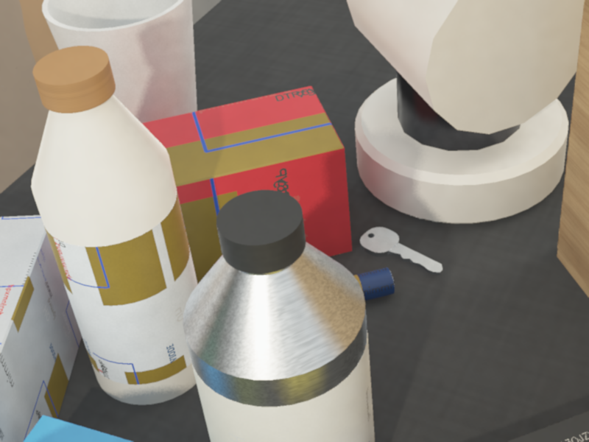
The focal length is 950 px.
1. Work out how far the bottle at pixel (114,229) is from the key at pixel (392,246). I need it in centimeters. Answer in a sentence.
A straight line from the bottle at pixel (114,229) to the key at pixel (392,246) would be 18.7 centimeters long.
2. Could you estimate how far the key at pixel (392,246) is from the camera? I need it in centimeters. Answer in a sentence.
The image puts the key at pixel (392,246) at a depth of 52.6 centimeters.
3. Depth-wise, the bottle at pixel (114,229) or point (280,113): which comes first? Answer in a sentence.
Of the two, the bottle at pixel (114,229) and point (280,113), the one nearest the camera is the bottle at pixel (114,229).
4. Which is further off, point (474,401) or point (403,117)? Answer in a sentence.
Of the pair point (474,401) and point (403,117), the one farther out is point (403,117).
